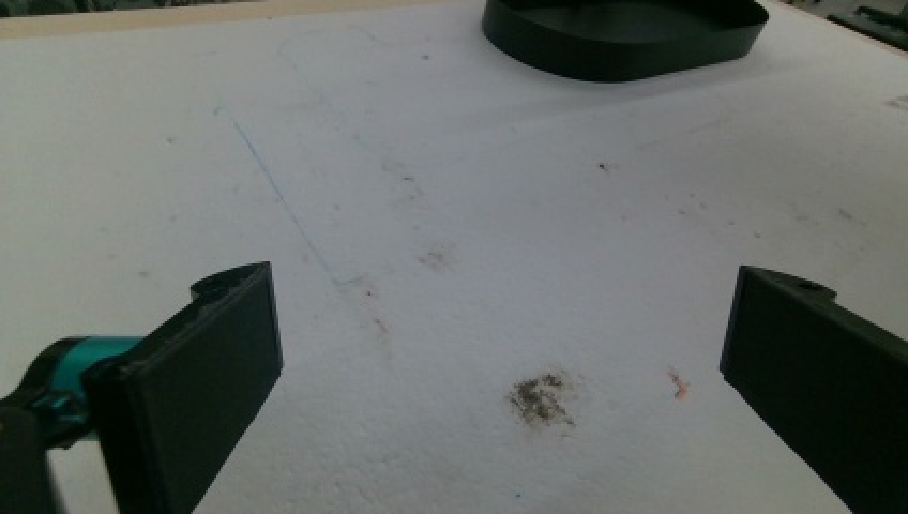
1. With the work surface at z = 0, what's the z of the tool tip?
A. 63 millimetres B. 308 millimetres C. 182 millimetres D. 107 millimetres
A
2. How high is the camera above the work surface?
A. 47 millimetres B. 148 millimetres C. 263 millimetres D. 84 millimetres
B
